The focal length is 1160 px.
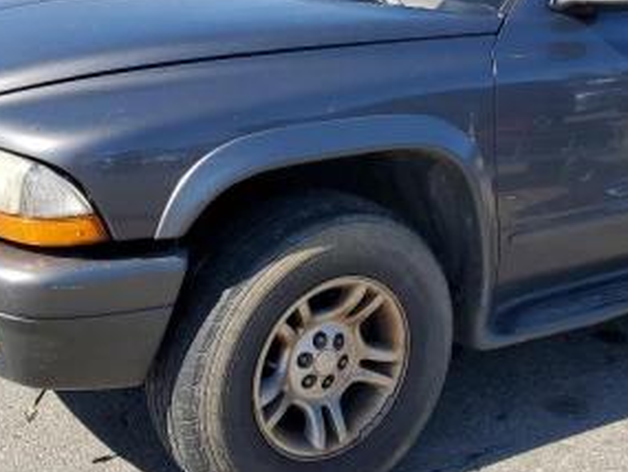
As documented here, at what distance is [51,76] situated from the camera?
108 inches

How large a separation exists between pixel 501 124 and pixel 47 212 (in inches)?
48.7

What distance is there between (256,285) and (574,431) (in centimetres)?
134

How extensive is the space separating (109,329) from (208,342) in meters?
0.25

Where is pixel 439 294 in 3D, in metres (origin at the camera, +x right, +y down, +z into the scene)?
(0.34, 0.16, 3.16)

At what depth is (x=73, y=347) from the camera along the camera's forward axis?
2.74 metres

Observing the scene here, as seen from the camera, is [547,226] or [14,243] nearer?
[14,243]

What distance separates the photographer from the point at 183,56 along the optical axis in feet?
9.26

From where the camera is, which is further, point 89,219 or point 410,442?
point 410,442

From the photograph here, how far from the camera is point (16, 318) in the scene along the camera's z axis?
8.83 ft

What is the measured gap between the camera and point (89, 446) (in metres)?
3.47

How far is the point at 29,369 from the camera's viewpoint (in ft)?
9.09

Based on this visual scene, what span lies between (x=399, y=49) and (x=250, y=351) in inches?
34.3

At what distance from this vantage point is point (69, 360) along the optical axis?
2.76 metres

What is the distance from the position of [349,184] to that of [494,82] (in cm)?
50

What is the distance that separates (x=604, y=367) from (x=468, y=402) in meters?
0.61

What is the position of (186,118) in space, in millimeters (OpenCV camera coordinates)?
(-296, -276, 2716)

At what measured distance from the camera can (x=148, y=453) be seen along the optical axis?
3454mm

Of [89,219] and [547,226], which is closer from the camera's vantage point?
[89,219]

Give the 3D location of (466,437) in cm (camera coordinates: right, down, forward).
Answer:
(47, 62, 359)

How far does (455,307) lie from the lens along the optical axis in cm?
338
